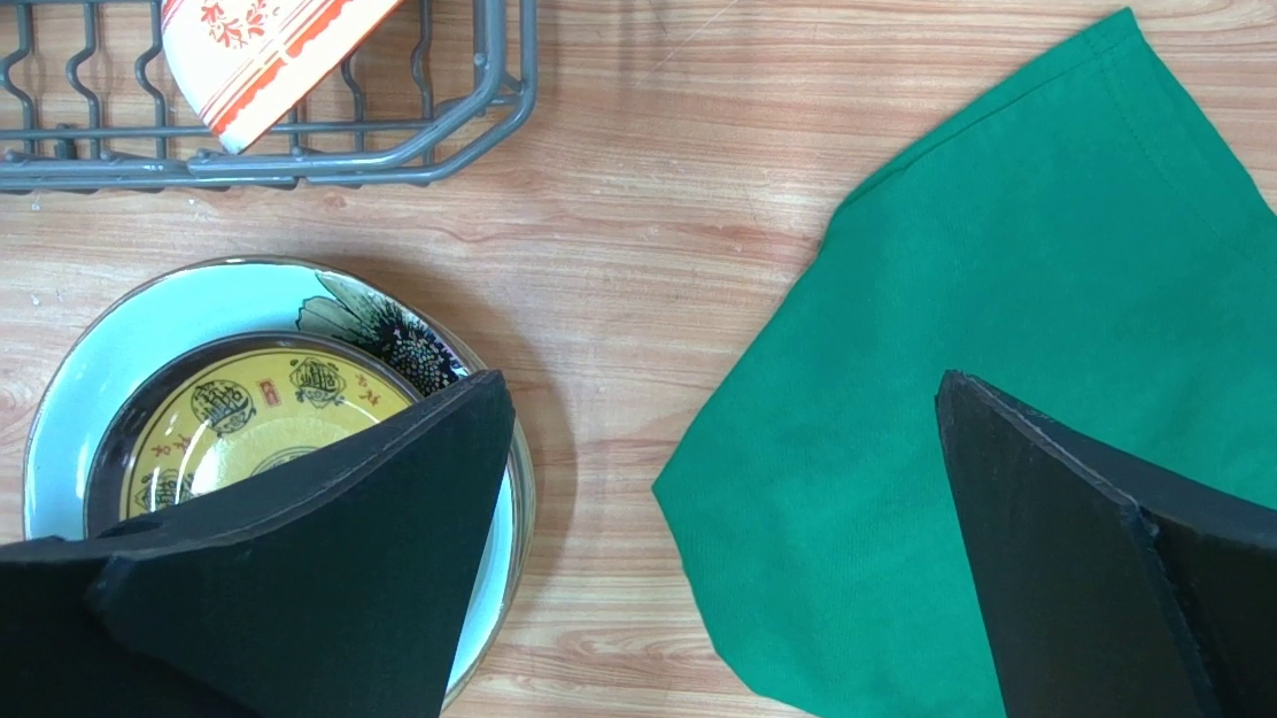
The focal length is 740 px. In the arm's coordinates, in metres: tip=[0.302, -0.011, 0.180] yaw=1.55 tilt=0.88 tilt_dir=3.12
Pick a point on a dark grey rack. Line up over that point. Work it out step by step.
Dark grey rack: pixel (38, 169)
Where the gripper would land: (729, 343)
Gap right in the picture ≈ -0.211 m
Gap up in the picture ≈ 0.059 m
Picture right, in the arm's axes = (cos(yaw), sin(yaw)) = (cos(1.55), sin(1.55)) = (0.021, 1.000)
Picture up, in the arm's axes = (-sin(yaw), cos(yaw)) = (-1.000, 0.021)
Move = gap right * picture right + gap up * picture up = -0.211 * (0.021, 1.000) + 0.059 * (-1.000, 0.021) = (-0.063, -0.210) m
Goal = tip + move = (0.302, -0.011) + (-0.063, -0.210) = (0.239, -0.221) m
Distance to move = sqrt((-0.063)^2 + (-0.210)^2) = 0.219 m
Lined up before moving (within 0.02 m)? 0.219 >= 0.02, so no
